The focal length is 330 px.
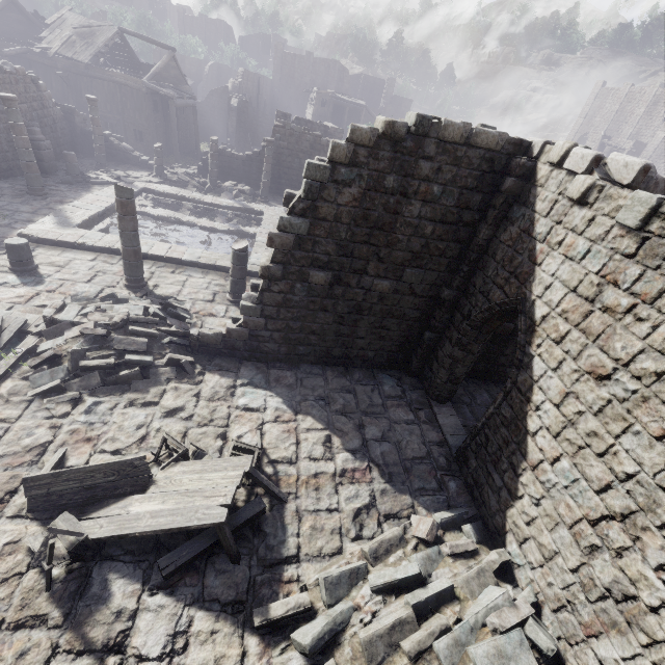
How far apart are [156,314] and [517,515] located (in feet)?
33.1

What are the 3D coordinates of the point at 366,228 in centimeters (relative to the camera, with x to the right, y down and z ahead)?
(81, -252, 802)

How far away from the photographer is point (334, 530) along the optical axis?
6527 millimetres

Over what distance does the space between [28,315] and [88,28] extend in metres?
33.8

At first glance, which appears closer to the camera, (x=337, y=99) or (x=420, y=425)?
(x=420, y=425)

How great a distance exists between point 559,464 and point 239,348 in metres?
7.95

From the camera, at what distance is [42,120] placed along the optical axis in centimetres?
1911

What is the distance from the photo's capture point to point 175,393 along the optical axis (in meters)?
8.35

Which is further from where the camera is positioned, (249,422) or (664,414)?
(249,422)

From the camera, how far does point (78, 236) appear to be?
13086mm

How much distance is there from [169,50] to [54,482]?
37.5m

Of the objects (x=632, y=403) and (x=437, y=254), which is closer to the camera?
(x=632, y=403)

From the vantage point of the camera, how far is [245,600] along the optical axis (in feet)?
17.7

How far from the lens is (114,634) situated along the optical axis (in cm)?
471

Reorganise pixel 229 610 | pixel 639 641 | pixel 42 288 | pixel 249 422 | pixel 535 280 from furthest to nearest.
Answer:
pixel 42 288 → pixel 249 422 → pixel 535 280 → pixel 229 610 → pixel 639 641

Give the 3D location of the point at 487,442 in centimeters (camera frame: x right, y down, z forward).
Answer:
(347, 245, 742)

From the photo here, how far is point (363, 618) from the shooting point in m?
5.07

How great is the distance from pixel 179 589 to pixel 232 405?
12.7 feet

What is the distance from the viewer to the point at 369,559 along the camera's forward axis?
5992 mm

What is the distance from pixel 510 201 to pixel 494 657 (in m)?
8.23

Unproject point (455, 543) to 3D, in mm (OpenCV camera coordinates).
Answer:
(2335, 4009, 6305)

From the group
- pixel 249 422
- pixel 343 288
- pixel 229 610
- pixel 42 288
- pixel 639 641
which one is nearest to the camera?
pixel 639 641

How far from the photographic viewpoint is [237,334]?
9375 millimetres
